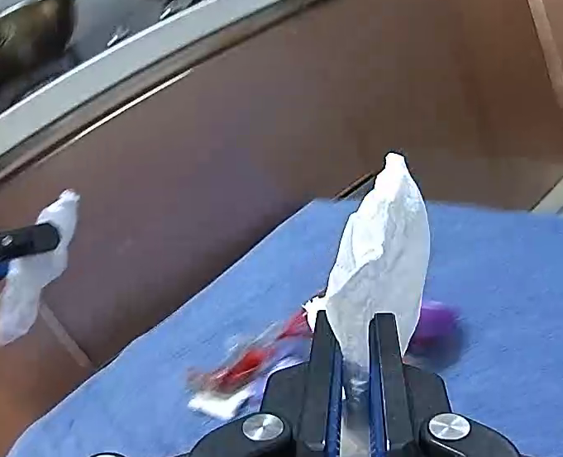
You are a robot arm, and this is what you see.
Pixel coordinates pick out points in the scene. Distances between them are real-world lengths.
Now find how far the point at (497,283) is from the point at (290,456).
40.6 centimeters

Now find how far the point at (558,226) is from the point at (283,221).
45.7 centimeters

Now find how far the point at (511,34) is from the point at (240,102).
66.0 centimeters

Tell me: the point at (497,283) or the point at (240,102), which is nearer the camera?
the point at (497,283)

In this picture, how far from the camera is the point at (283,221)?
82.3 centimeters

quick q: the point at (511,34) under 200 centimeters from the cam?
yes

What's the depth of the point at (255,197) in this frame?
79.2 centimeters

